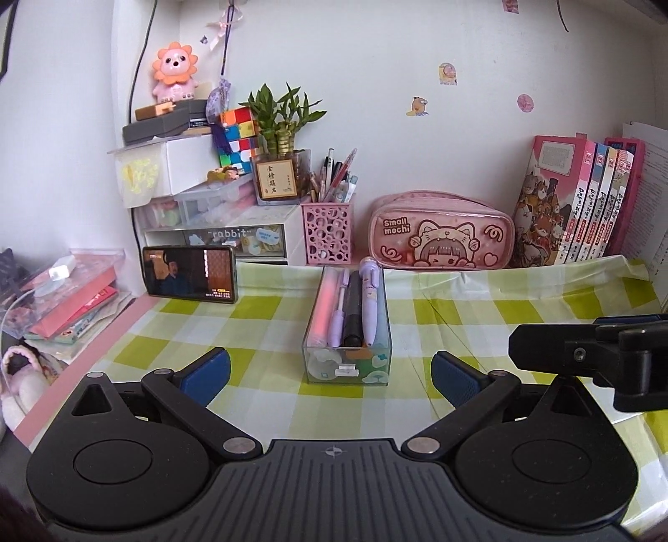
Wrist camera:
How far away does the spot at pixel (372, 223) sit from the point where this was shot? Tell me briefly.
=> 17.1 inches.
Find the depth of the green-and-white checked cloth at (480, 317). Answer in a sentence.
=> The camera is 13.6 inches from the green-and-white checked cloth at (480, 317).
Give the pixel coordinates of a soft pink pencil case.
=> (443, 234)
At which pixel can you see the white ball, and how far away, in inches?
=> This photo doesn't show any white ball.
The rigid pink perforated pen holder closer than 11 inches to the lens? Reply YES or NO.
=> NO.
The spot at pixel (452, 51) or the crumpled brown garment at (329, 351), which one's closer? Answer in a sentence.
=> I don't see the crumpled brown garment anywhere in the frame.
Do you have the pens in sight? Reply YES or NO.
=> YES.
